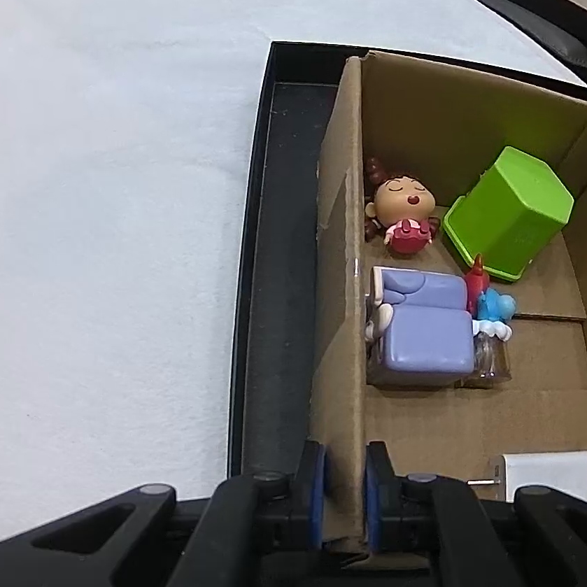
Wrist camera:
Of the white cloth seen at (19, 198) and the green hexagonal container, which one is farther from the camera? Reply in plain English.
My answer is the white cloth.
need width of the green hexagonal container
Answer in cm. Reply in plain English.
The green hexagonal container: about 4.2 cm.
